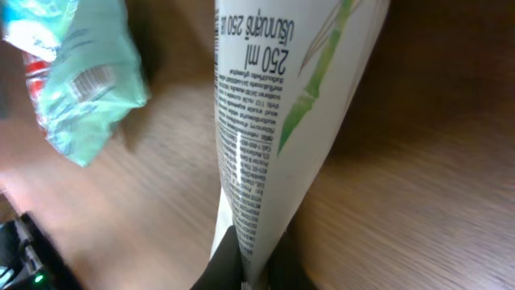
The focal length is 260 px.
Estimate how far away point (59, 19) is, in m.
0.173
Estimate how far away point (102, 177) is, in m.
0.268
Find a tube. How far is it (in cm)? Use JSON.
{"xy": [294, 44], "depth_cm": 5.6}
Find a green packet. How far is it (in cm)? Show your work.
Position in the image: (93, 89)
Edge pixels: (54, 62), (145, 103)
Span in pixels = √((145 - 54)² + (103 - 62)²) = 100 px
Actual span ≈ 5.7 cm
Distance from the camera = focal length × actual span / span in pixels = 260 × 5.7 / 100 = 14.8 cm
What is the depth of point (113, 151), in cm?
23.9
